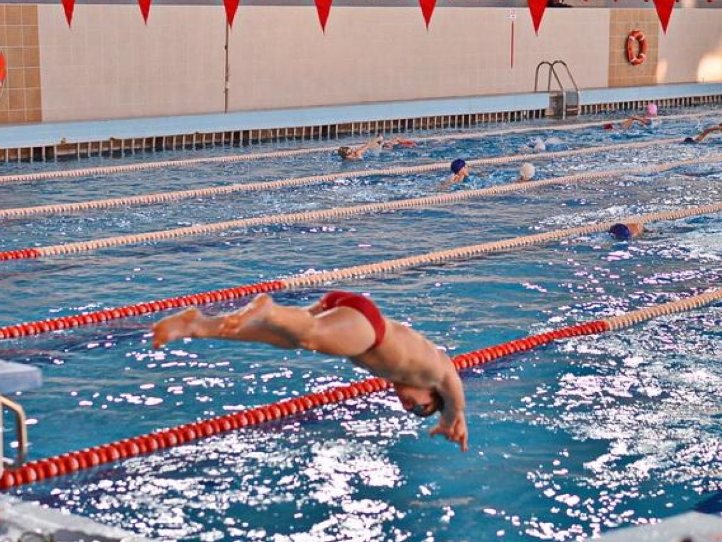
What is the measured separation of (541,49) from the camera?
20730mm

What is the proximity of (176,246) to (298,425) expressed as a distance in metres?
3.96

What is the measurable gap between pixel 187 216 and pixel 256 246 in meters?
1.34

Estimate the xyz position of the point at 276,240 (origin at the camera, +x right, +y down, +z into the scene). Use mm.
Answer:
(-563, -200, 9372)

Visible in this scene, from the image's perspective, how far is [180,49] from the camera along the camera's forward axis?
16.3 metres

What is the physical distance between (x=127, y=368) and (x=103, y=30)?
9.89 m

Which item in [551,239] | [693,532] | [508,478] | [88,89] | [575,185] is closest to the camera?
[693,532]

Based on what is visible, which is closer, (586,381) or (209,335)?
(209,335)

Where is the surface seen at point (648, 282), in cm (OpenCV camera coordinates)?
(164, 6, 801)

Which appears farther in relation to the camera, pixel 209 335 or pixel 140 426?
pixel 140 426

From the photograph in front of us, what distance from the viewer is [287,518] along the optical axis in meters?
4.46

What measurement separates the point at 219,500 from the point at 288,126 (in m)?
11.9

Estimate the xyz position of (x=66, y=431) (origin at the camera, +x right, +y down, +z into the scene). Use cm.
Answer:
(-113, 61, 537)

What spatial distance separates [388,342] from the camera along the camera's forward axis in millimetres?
3046

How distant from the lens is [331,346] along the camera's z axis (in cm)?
291

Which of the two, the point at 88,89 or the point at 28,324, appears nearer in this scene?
the point at 28,324

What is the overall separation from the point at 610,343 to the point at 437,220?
3.73 meters

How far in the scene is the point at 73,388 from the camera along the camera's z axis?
19.4ft

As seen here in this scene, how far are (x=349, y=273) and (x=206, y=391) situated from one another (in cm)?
237

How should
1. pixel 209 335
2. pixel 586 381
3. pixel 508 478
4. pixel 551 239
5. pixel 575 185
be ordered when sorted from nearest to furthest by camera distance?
pixel 209 335, pixel 508 478, pixel 586 381, pixel 551 239, pixel 575 185

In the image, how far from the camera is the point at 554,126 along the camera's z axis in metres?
17.7

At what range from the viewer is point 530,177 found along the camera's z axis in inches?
484

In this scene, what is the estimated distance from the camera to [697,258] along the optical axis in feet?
28.6
